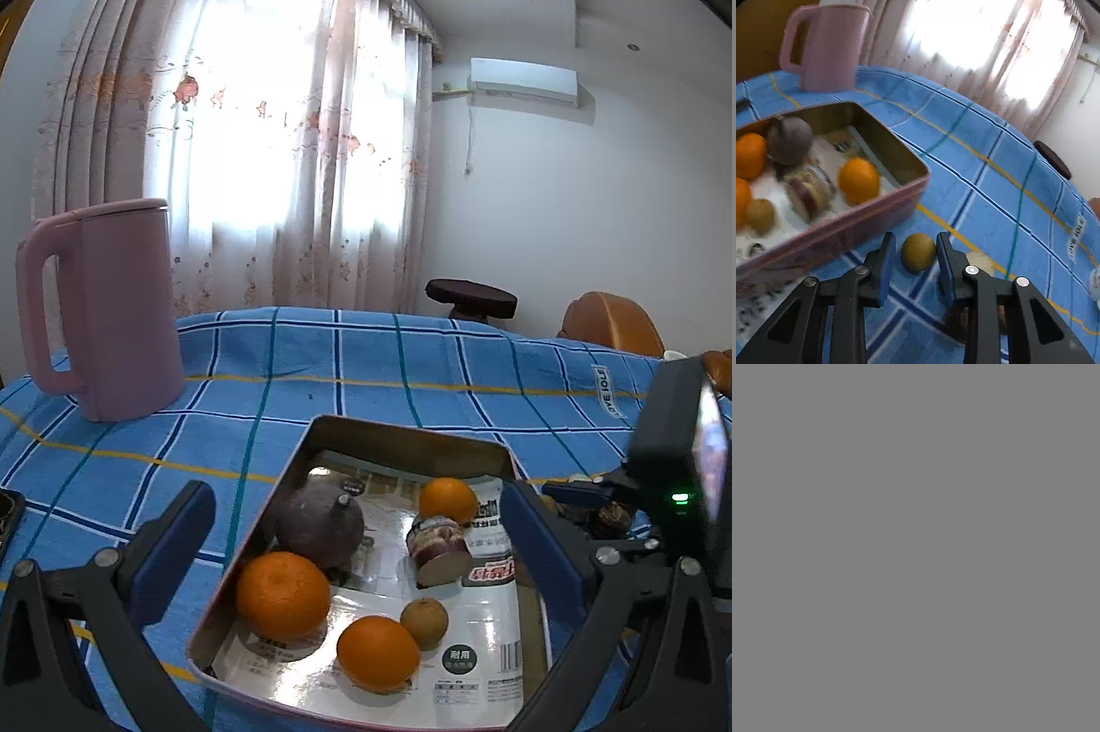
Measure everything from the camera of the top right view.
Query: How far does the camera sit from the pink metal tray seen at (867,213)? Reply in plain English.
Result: About 0.10 metres from the camera.
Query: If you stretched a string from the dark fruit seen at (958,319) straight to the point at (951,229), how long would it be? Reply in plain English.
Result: Around 0.08 metres.
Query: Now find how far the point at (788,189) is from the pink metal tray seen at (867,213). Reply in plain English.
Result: My estimate is 0.07 metres.
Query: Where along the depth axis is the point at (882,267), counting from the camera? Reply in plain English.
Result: It's 0.08 metres away.
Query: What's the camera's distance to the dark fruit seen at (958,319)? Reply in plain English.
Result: It's 0.09 metres away.
